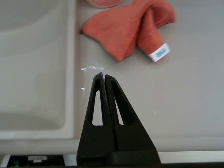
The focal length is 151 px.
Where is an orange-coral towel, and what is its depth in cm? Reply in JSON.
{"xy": [129, 30], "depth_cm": 27.1}
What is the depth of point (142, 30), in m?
0.29
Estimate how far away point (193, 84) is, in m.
0.32
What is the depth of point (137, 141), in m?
0.07
